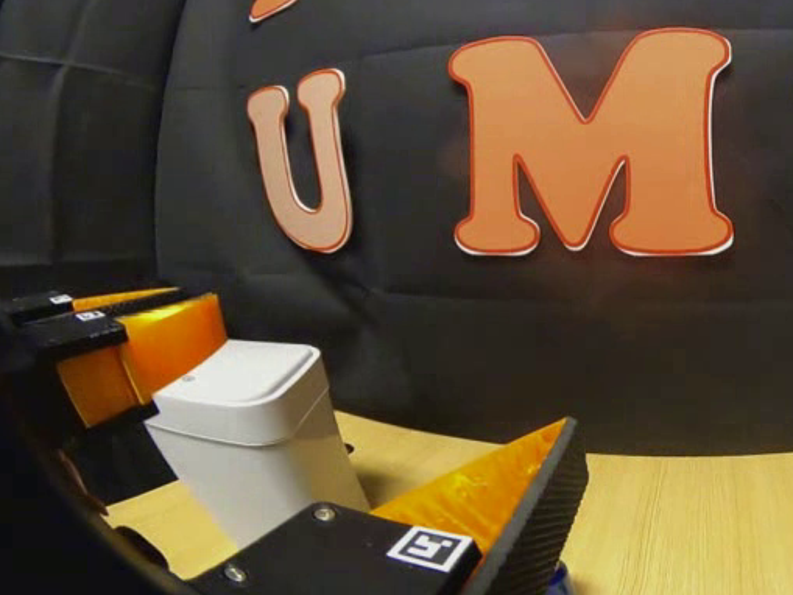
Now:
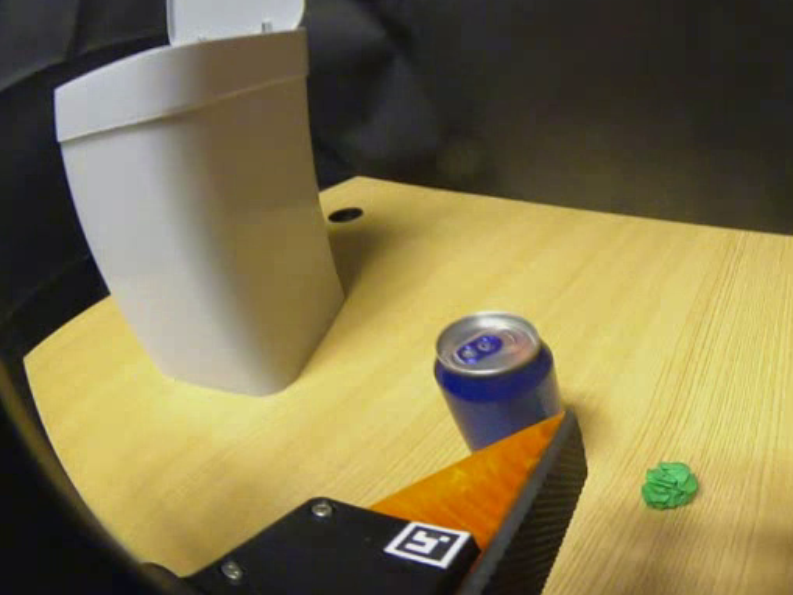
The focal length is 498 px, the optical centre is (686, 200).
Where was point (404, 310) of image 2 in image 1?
hidden
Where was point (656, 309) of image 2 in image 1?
[612, 530]
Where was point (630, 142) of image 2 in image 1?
[569, 408]
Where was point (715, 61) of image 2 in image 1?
[625, 355]
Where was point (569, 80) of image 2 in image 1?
[516, 367]
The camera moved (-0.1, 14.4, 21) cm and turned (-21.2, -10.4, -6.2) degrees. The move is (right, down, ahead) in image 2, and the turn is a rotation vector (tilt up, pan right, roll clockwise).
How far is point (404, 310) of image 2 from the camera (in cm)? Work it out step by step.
In image 1: hidden, so can't triangulate
Estimated depth: about 39.6 cm
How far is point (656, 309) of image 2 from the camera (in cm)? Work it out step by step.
In image 1: (612, 530)
Lens distortion: too large to triangulate
Estimated depth: about 43.8 cm
